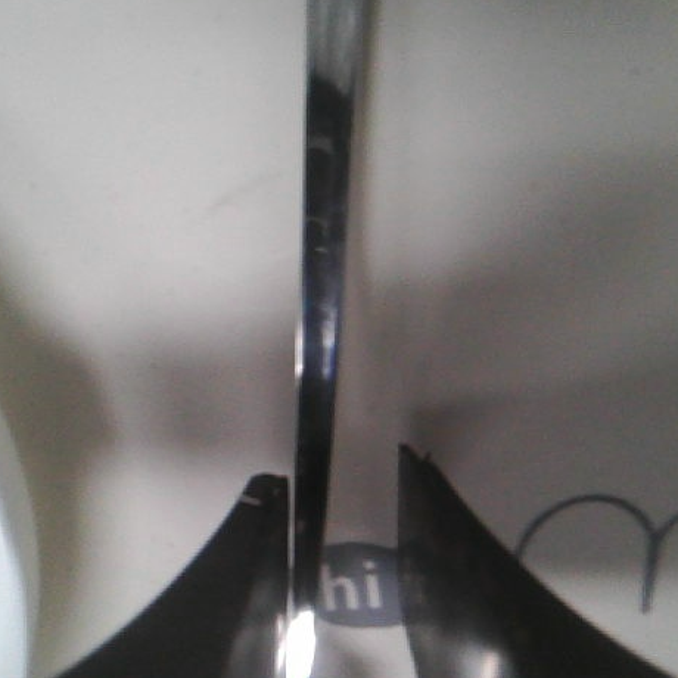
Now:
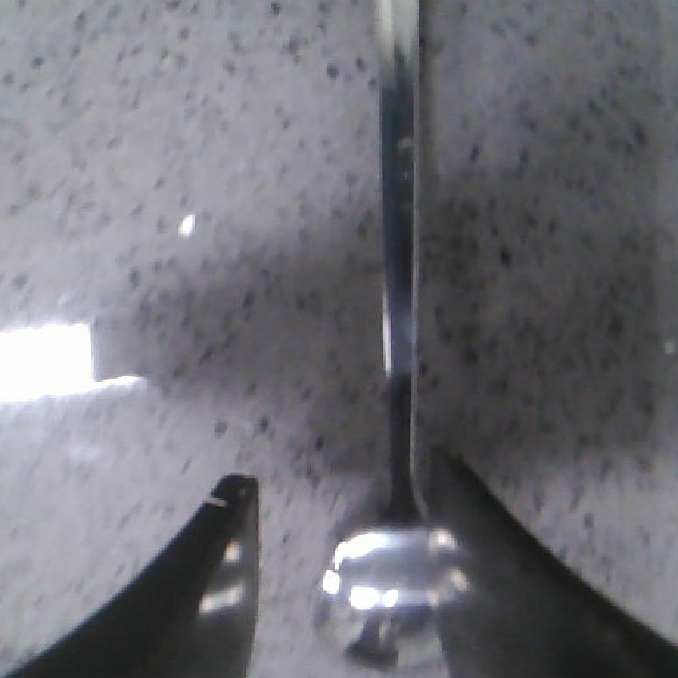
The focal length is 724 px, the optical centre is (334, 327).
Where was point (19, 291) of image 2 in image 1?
out of view
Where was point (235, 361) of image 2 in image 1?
out of view
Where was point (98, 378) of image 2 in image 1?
out of view
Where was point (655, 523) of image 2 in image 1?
out of view
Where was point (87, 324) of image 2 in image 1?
out of view
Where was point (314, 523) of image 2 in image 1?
out of view
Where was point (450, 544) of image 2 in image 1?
on the gripper
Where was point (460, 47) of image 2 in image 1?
out of view
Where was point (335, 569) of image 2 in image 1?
out of view
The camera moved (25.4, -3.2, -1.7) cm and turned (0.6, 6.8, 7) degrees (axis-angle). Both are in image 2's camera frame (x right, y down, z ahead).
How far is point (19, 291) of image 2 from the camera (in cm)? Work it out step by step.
Match in image 1: out of view, so can't triangulate
Depth by eye ≈ 14.2 cm
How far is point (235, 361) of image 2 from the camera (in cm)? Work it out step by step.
Match in image 1: out of view, so can't triangulate
Depth by eye ≈ 14.7 cm
